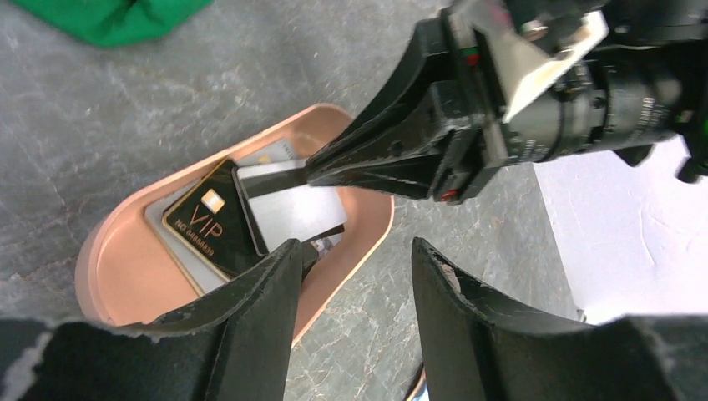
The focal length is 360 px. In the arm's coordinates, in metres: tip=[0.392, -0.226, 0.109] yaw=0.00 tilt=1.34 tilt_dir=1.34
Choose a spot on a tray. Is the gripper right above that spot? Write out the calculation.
Tray: pixel (131, 283)
Spot straight below the gripper: (239, 276)
Offset right in the image ≈ -0.057 m
Offset up in the image ≈ -0.011 m
Image right, in the arm's axes = (cos(yaw), sin(yaw)) = (cos(0.00), sin(0.00)) = (1.000, 0.000)
Image up, in the arm's axes = (-sin(yaw), cos(yaw)) = (0.000, 1.000)
Move = offset right × image right + offset up × image up = -0.057 × (1.000, 0.000) + (-0.011) × (0.000, 1.000) = (-0.057, -0.011) m
Target = tip + move = (0.392, -0.226) + (-0.057, -0.011) = (0.335, -0.237) m
Distance to move = √((-0.057)² + (-0.011)²) = 0.058 m
Lined up (within 0.02 m)? 0.058 ≥ 0.02, so no
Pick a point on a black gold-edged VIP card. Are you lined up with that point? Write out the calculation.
Black gold-edged VIP card: pixel (204, 217)
Spot straight below the gripper: (239, 276)
Offset right in the image ≈ -0.033 m
Offset up in the image ≈ 0.024 m
Image right, in the arm's axes = (cos(yaw), sin(yaw)) = (cos(0.00), sin(0.00)) = (1.000, 0.000)
Image up, in the arm's axes = (-sin(yaw), cos(yaw)) = (0.000, 1.000)
Move = offset right × image right + offset up × image up = -0.033 × (1.000, 0.000) + 0.024 × (0.000, 1.000) = (-0.033, 0.024) m
Target = tip + move = (0.392, -0.226) + (-0.033, 0.024) = (0.359, -0.202) m
Distance to move = √((-0.033)² + 0.024²) = 0.041 m
Lined up (within 0.02 m)? 0.041 ≥ 0.02, so no
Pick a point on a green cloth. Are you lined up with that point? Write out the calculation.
Green cloth: pixel (109, 22)
Spot straight below the gripper: (239, 276)
Offset right in the image ≈ -0.095 m
Offset up in the image ≈ 0.111 m
Image right, in the arm's axes = (cos(yaw), sin(yaw)) = (cos(0.00), sin(0.00)) = (1.000, 0.000)
Image up, in the arm's axes = (-sin(yaw), cos(yaw)) = (0.000, 1.000)
Move = offset right × image right + offset up × image up = -0.095 × (1.000, 0.000) + 0.111 × (0.000, 1.000) = (-0.095, 0.111) m
Target = tip + move = (0.392, -0.226) + (-0.095, 0.111) = (0.297, -0.115) m
Distance to move = √((-0.095)² + 0.111²) = 0.146 m
Lined up (within 0.02 m)? 0.146 ≥ 0.02, so no
